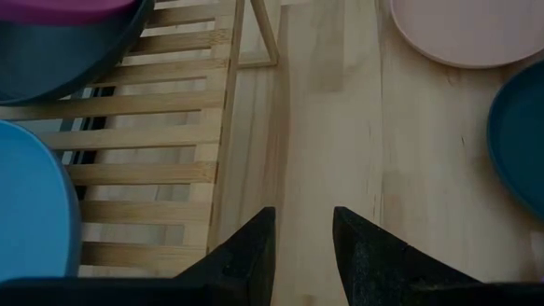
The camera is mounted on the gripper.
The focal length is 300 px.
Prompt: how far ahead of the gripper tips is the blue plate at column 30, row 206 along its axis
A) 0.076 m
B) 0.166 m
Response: A)

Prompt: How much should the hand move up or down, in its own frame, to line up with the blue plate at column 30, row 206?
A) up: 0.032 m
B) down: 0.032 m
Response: B)

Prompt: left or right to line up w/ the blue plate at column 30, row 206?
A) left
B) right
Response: A)

